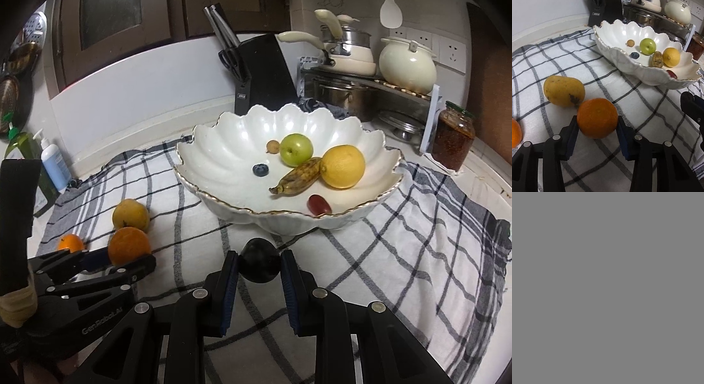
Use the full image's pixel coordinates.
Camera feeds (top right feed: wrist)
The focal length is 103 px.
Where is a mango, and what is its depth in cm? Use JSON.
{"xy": [564, 91], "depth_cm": 13.2}
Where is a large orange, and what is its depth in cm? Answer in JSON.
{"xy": [597, 118], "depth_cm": 9.5}
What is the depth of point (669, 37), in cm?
38.5
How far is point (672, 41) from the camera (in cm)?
40.5
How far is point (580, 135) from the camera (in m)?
0.130
